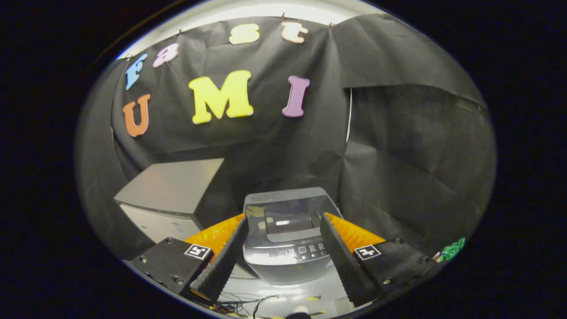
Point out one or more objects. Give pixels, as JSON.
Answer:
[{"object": "grey box", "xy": [170, 199]}]

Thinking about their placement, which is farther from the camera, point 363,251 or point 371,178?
point 371,178

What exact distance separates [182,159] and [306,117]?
719 mm

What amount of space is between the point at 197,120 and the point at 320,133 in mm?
631

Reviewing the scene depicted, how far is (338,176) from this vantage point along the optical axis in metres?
0.893

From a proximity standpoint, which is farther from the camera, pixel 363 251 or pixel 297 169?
pixel 297 169

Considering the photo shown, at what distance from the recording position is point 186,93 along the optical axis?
46.9cm

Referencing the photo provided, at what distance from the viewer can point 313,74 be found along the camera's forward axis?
57.4 cm

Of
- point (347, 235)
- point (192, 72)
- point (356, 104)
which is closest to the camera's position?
point (347, 235)

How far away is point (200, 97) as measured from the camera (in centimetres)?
50.1

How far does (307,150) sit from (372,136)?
36.3 centimetres

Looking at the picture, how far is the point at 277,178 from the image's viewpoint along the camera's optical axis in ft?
2.674

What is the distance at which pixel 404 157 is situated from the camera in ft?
1.452

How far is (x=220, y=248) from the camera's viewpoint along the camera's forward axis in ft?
0.253

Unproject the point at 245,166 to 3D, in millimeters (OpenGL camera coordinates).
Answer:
(-224, -33, -734)

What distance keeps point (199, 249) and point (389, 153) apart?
0.703 m

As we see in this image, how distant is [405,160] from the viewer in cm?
43.7

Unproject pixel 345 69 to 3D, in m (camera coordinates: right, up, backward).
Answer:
(0.316, 0.575, -0.565)
